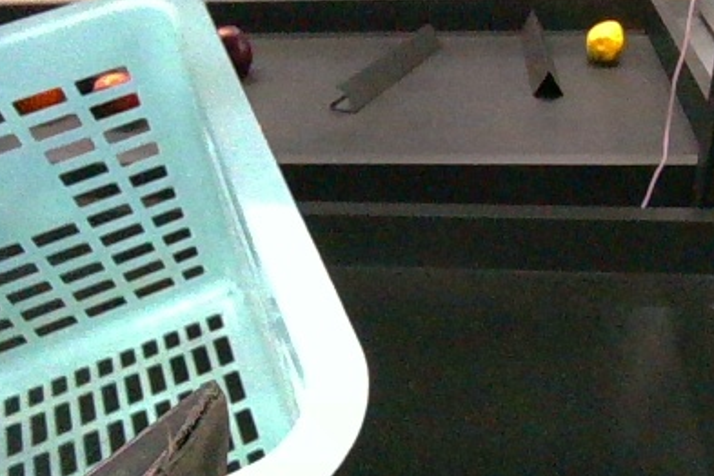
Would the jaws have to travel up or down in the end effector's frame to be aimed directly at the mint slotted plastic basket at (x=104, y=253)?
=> down
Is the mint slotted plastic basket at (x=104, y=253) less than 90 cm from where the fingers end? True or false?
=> true
